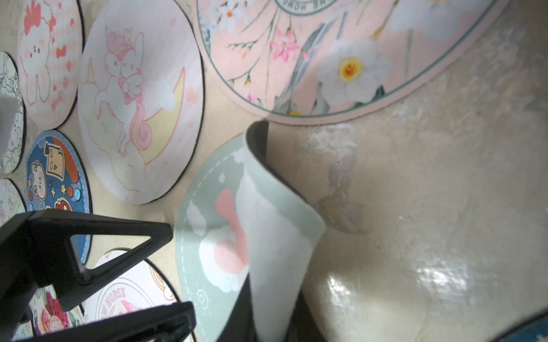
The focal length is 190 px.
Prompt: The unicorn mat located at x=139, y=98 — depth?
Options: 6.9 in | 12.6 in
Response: 6.9 in

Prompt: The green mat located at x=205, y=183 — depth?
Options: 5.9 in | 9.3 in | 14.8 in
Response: 5.9 in

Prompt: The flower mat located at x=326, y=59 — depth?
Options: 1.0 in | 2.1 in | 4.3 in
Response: 4.3 in

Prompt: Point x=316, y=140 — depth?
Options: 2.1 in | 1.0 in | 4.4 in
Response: 4.4 in

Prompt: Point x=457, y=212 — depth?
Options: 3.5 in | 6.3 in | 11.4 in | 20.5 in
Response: 3.5 in

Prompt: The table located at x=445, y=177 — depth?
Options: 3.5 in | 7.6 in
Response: 3.5 in

